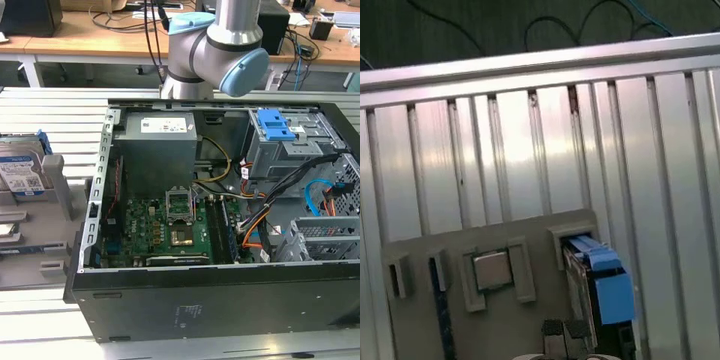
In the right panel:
farthest of the processor chip at (490, 270) and the disk at (598, 277) - the processor chip
the spot at (365, 152) camera depth - 375 mm
the spot at (547, 280) range from camera - 364 mm
dist the processor chip at (490, 270) to the disk at (598, 277) - 161 mm
